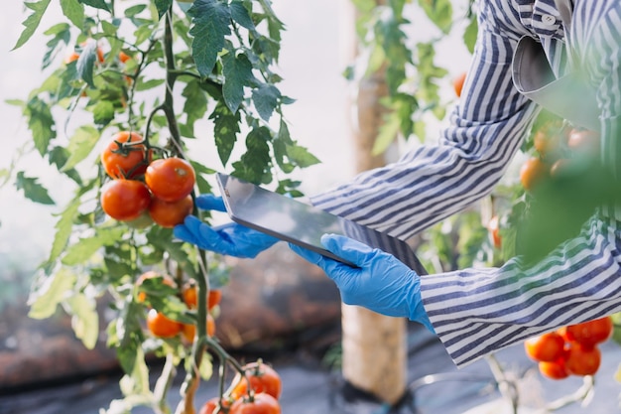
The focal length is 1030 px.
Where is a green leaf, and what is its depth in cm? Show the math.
Pixel: (63, 229)
Opposite edges: (51, 262), (76, 198)
Size in pixels = √((76 − 51)² + (262 − 198)²) = 69 px
True size ≈ 8.8 cm
Distance from the camera = focal length × true size / size in pixels = 1030 × 8.8 / 69 = 131.4 cm
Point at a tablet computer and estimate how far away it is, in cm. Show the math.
Pixel: (302, 220)
Opposite edges: (222, 195), (425, 270)
Size in pixels = √((425 − 222)² + (270 − 195)²) = 216 px
True size ≈ 25.5 cm
Distance from the camera = focal length × true size / size in pixels = 1030 × 25.5 / 216 = 121.6 cm
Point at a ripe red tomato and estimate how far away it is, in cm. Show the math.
Pixel: (125, 199)
Opposite edges: (100, 200), (150, 198)
Size in pixels = √((150 − 100)² + (200 − 198)²) = 50 px
True size ≈ 5.8 cm
Distance from the camera = focal length × true size / size in pixels = 1030 × 5.8 / 50 = 119.5 cm
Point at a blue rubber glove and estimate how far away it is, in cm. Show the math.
Pixel: (371, 278)
Opposite edges: (290, 243), (434, 331)
Size in pixels = √((434 − 290)² + (331 − 243)²) = 169 px
True size ≈ 18.9 cm
Distance from the camera = focal length × true size / size in pixels = 1030 × 18.9 / 169 = 115.2 cm
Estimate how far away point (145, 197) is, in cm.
124.4
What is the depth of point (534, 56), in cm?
123.1
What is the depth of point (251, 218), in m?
1.162
